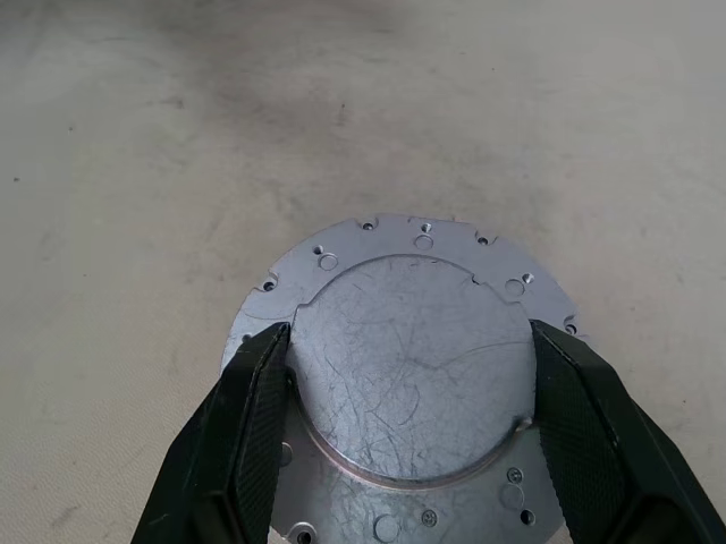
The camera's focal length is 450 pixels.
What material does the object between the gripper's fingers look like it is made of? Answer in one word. Metal
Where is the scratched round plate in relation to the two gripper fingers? It is between the two gripper fingers.
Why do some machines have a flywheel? A flywheel stores energy as it spins, which helps keep the machine's speed steady.
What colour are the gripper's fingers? The gripper's fingers are black.
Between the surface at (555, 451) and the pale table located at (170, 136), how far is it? 16.6 centimeters
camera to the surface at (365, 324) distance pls 10.1 centimeters
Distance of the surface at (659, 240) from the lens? 15.2 centimeters
